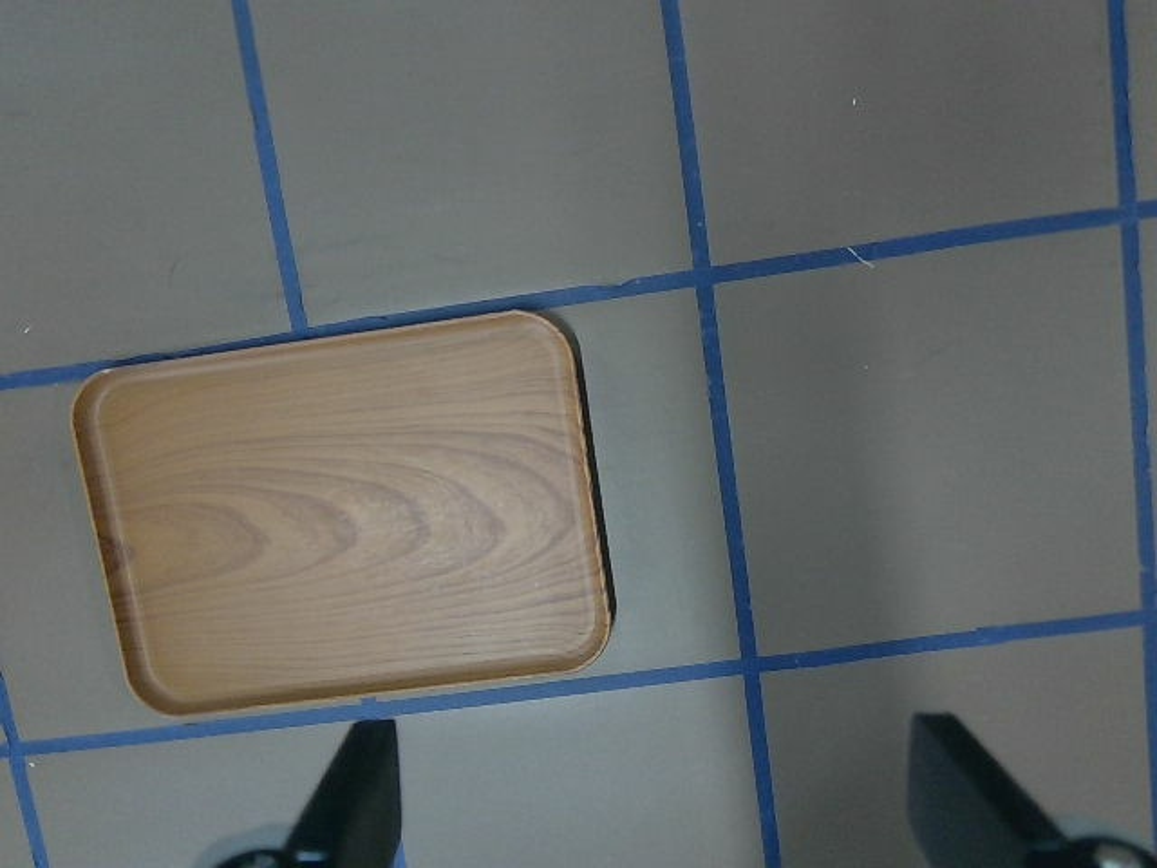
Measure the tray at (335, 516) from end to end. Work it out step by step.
Real span ~ 31.3 cm
Edges: (102, 552), (592, 484)
Span in pixels = sqrt((592 - 102)**2 + (552 - 484)**2) = 495 px
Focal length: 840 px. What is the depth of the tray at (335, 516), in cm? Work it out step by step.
Distance = focal length * real span / span in pixels = 840 * 31.3 / 495 = 53.1 cm
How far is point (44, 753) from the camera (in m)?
0.552
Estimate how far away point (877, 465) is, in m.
0.503
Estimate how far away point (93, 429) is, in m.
0.518
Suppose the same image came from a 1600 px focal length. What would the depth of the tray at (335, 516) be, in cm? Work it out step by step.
Distance = focal length * real span / span in pixels = 1600 * 31.3 / 495 = 101.2 cm
